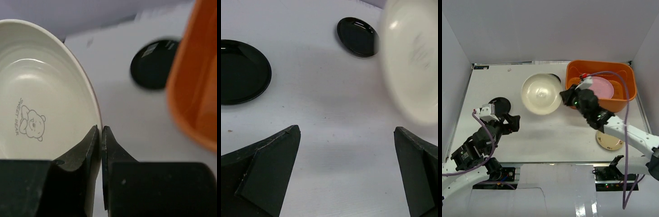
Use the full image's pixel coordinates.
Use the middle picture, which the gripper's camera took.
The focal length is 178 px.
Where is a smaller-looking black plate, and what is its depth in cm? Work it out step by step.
Pixel: (357, 36)
Edge pixels: (339, 21), (376, 52)
Size in pixels = sqrt((376 - 339)^2 + (52 - 21)^2) = 48 px
Real size: about 14.6 cm
Depth = focal length * real size / size in pixels = 178 * 14.6 / 48 = 54.1 cm
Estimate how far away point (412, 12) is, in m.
0.247
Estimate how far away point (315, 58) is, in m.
0.464
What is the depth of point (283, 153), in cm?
11.8
